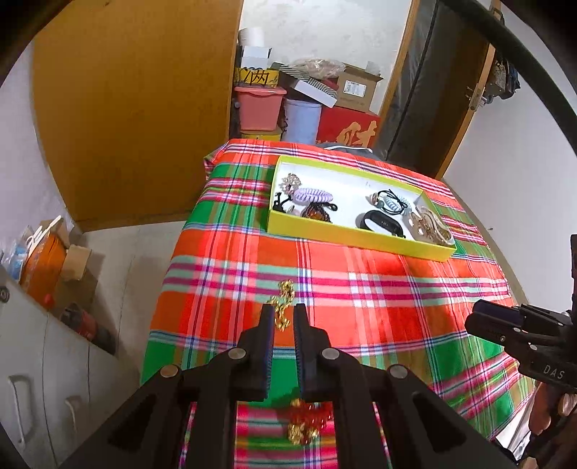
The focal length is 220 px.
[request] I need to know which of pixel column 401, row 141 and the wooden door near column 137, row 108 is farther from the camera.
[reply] Pixel column 401, row 141
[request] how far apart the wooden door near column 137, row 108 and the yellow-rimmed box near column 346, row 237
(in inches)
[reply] 28.8 inches
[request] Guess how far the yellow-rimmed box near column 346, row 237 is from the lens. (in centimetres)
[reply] 25.4 centimetres
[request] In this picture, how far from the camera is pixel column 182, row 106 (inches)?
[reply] 20.8 inches
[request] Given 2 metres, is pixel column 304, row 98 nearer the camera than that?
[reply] Yes
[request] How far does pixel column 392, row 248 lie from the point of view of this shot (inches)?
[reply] 10.4 inches
